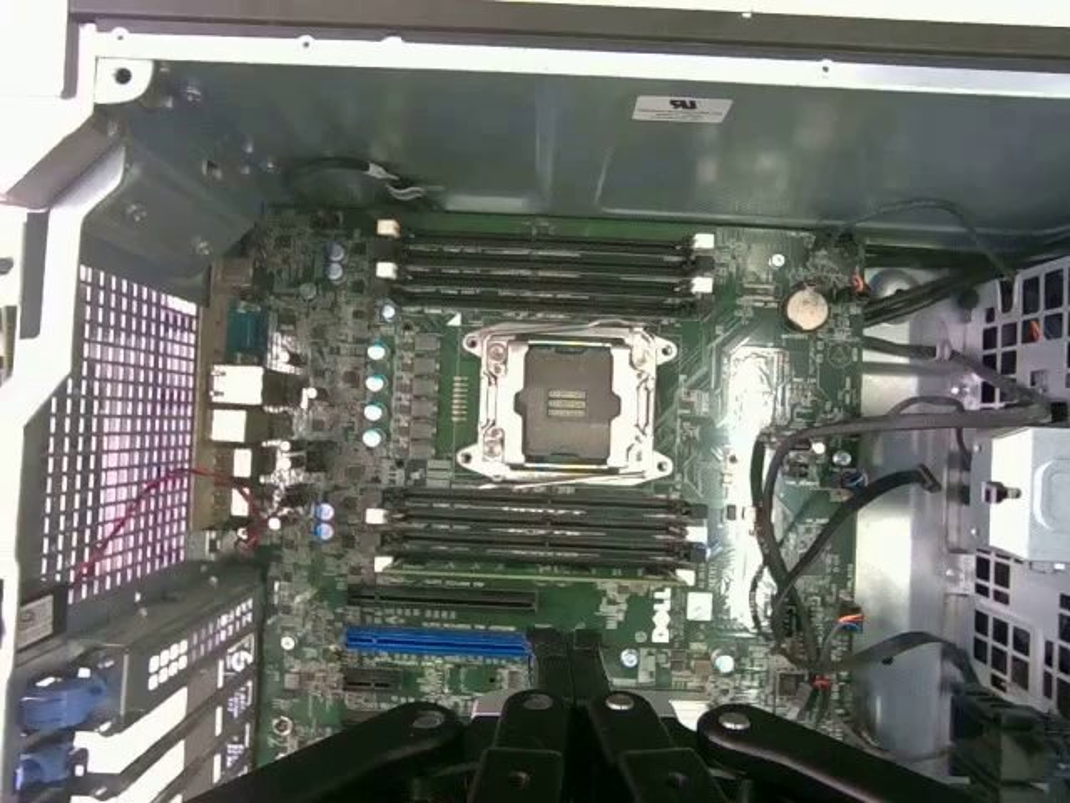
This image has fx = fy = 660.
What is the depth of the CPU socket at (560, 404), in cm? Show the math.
Real size: about 8.4 cm
Edges: (479, 403), (653, 406)
Size in the image = sqrt((653 - 479)^2 + (406 - 403)^2) = 174 px
Depth = focal length * real size / size in the image = 660 * 8.4 / 174 = 31.9 cm
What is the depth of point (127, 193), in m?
0.20
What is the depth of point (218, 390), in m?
0.29
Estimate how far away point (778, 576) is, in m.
0.32
